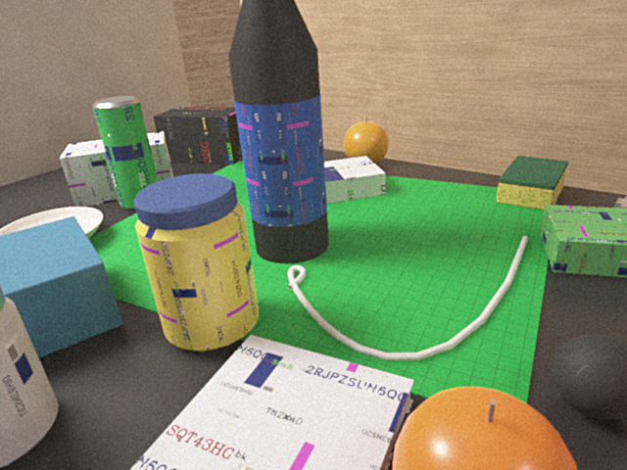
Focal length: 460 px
**How far does the camera sit from the sponge @ (532, 182) (centimeters)? A rough figure will do.**
50 cm

**hey which is further back, the can @ (125, 146) or the box @ (201, 134)**
the box

**Tell me the distance from the viewpoint to the spot at pixel (276, 408). Report lengths in centimeters. A rough figure will do.**
27 cm

**Report the depth value at the spot at pixel (458, 107). Report lengths in centimeters. A rough figure will do.**
82 cm

**Which of the spot at pixel (617, 430) and the spot at pixel (260, 141) is at the front, depth-wise?**
the spot at pixel (617, 430)

**distance from camera to the spot at pixel (5, 6) (centimeters)? A rough figure will do.**
67 cm

**Is the spot at pixel (323, 367) or the spot at pixel (157, 144) the nearer one?**
the spot at pixel (323, 367)

**How far is the box @ (201, 134) away from the can @ (125, 146) (centimeters)? A rough figure will do.**
19 cm

